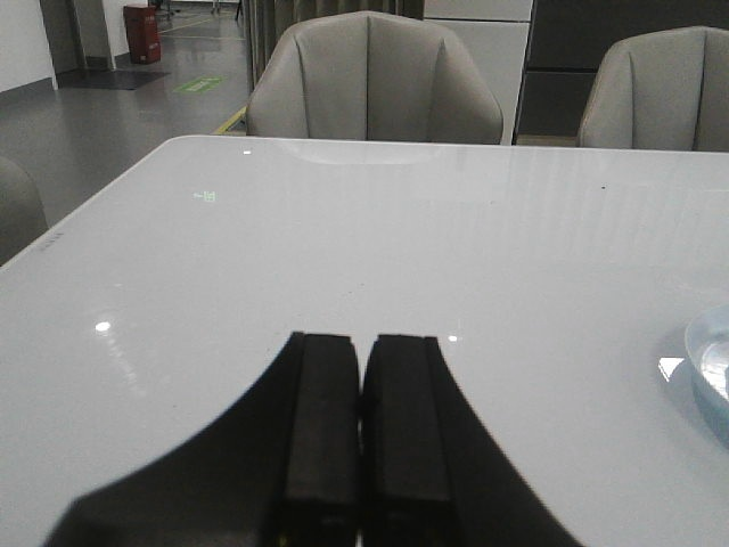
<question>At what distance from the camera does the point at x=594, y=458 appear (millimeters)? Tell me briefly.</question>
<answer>322 mm.</answer>
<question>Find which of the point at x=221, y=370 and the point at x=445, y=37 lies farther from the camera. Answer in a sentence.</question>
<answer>That's the point at x=445, y=37.</answer>
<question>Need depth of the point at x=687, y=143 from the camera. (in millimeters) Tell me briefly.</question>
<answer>Depth: 1050 mm.</answer>
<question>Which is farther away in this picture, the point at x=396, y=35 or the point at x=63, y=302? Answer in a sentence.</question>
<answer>The point at x=396, y=35 sits farther back.</answer>
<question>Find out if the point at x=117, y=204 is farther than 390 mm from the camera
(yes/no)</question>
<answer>Yes</answer>
